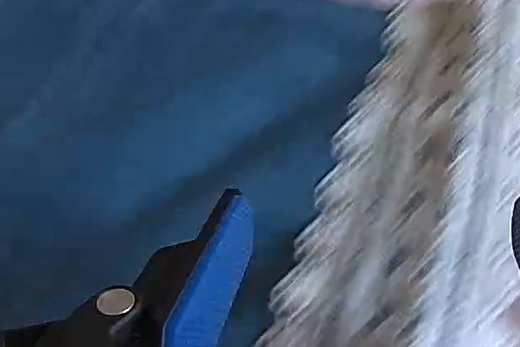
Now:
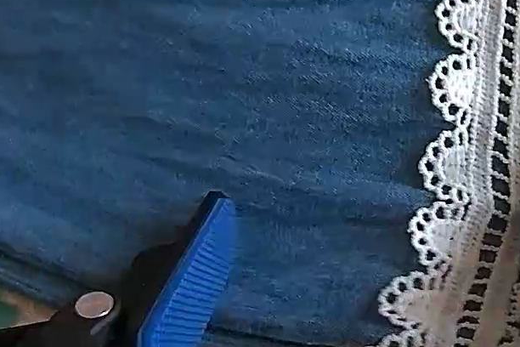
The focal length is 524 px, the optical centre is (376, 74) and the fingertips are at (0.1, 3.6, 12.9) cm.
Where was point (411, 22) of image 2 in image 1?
[271, 248]
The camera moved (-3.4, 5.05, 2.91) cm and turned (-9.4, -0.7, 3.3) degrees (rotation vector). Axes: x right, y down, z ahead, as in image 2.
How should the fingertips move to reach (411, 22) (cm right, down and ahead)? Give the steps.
Same point in image 1: (271, 248)
Lens distortion: too large to triangulate
Depth by eye ≈ 13.7 cm
Right of the camera = (x − centre x) × depth ÷ focal length = (411 − 376) × 13.7 ÷ 524 = 0.9 cm
Down from the camera = (y − centre y) × depth ÷ focal length = (22 − 74) × 13.7 ÷ 524 = -1.4 cm
From the fingertips = (right, down, depth) − fingertips = (0.9, -1.4, 13.7) − (0.1, 3.6, 12.9) = (0.8, -5.0, 0.8) cm
Between the fingers? no
